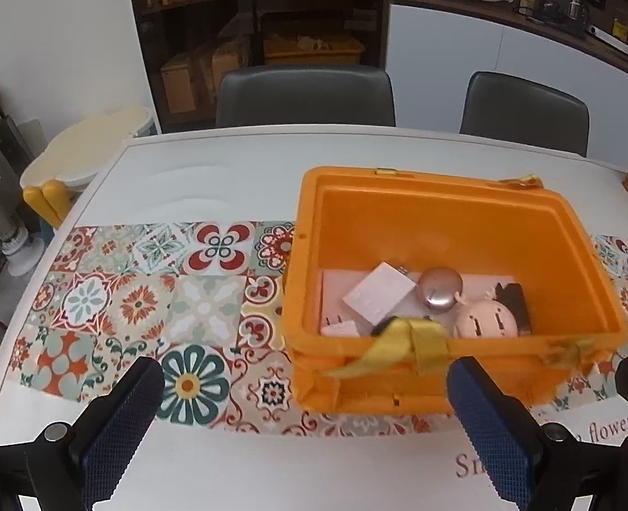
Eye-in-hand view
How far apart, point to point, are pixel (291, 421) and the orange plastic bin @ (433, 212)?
25.3 centimetres
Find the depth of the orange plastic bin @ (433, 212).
34.0 centimetres
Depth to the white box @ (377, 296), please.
36.8 centimetres
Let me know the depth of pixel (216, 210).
51.2 centimetres
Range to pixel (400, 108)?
107.7 centimetres
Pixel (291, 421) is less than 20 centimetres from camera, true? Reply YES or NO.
NO
